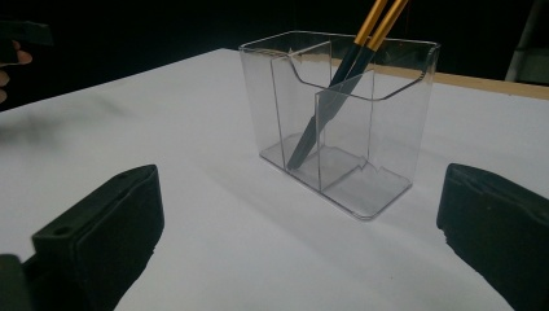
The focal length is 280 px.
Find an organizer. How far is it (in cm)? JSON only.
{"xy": [358, 169], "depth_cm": 16.9}
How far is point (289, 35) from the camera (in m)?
0.241
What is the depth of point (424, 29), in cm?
165.3
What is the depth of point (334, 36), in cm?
21.6
